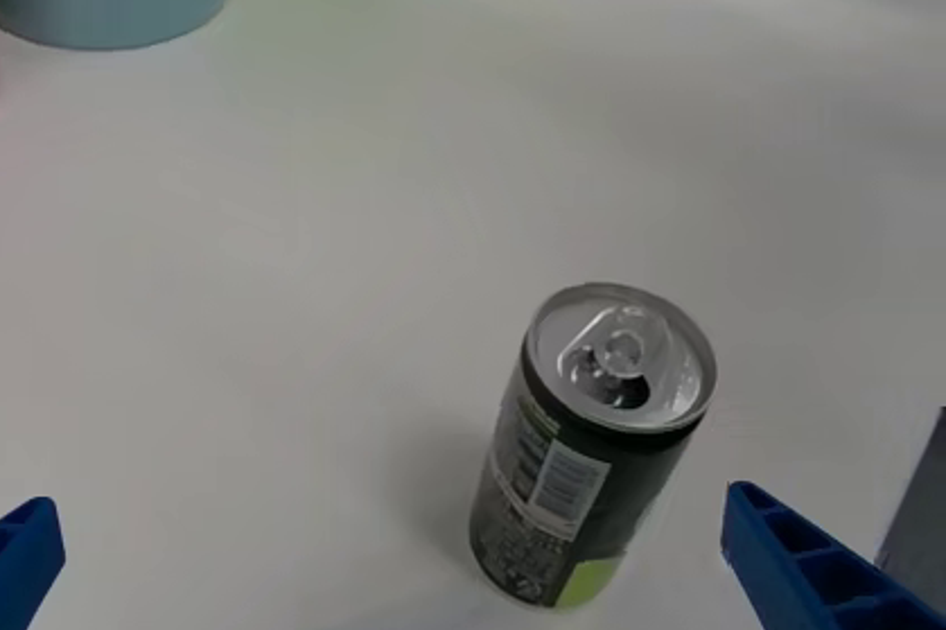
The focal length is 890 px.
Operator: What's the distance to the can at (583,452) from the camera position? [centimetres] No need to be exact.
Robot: 23 cm.
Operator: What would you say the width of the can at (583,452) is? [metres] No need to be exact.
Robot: 0.05 m.
